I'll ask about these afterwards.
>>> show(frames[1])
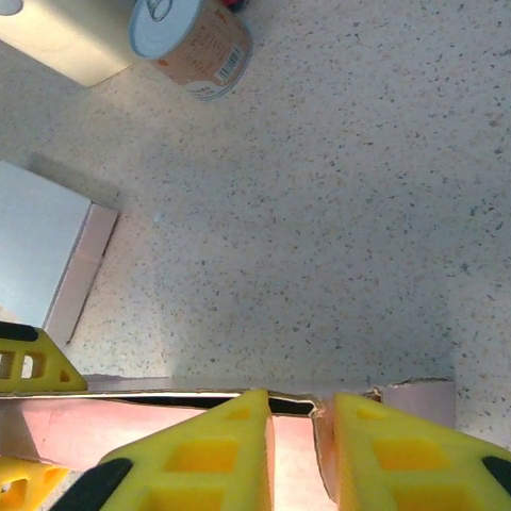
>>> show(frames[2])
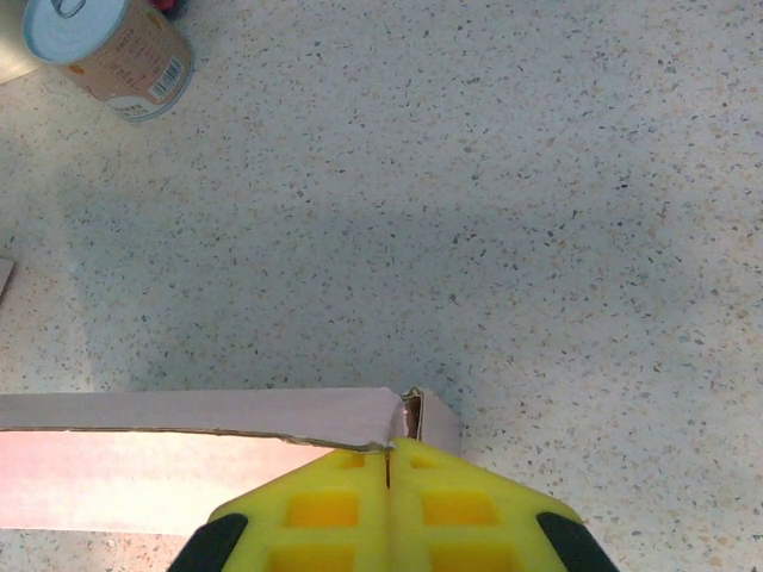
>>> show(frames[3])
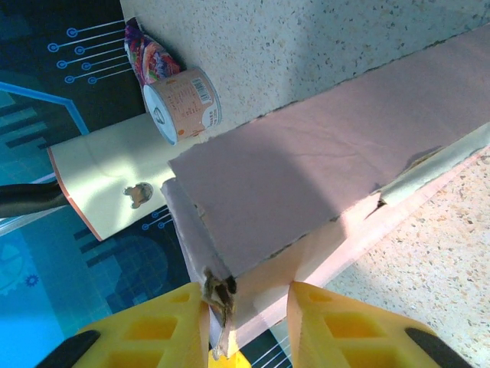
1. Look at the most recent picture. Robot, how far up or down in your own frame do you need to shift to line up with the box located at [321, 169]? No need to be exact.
5cm up.
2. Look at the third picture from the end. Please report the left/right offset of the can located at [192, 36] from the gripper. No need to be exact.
8cm left.
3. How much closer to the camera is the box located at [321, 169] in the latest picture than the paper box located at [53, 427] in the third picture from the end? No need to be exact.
8cm.
